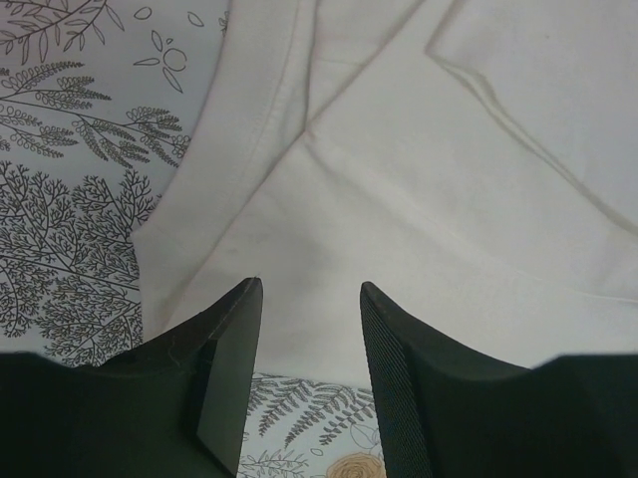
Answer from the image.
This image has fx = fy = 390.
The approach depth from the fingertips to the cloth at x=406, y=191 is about 53 mm.
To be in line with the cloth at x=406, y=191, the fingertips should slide 45 mm right.
